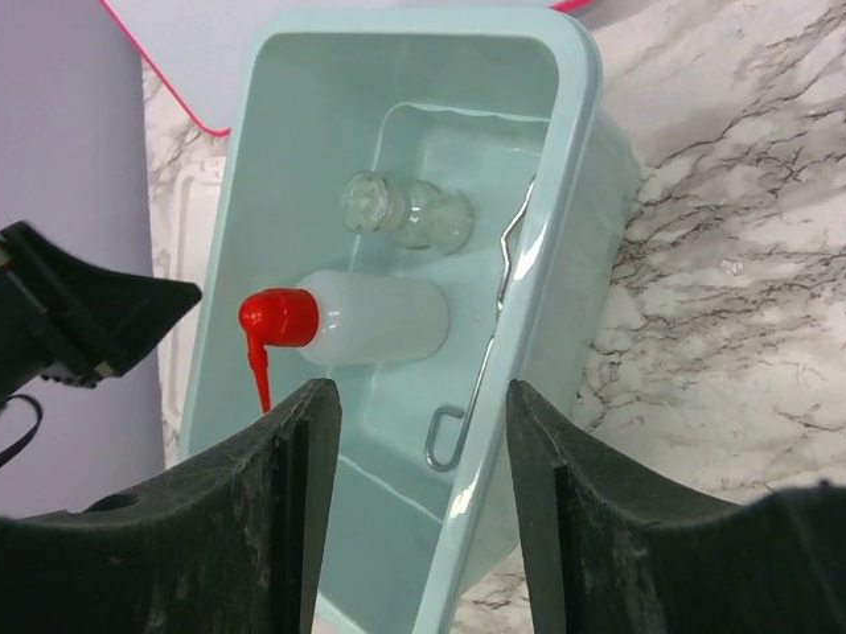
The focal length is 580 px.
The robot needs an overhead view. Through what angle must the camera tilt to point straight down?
38 degrees

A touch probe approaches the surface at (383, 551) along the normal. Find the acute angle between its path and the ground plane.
2 degrees

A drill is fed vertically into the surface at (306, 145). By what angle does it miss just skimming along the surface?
1 degree

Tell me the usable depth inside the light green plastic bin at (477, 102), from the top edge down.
14.5 cm

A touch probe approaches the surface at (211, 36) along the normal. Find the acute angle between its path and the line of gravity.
45 degrees

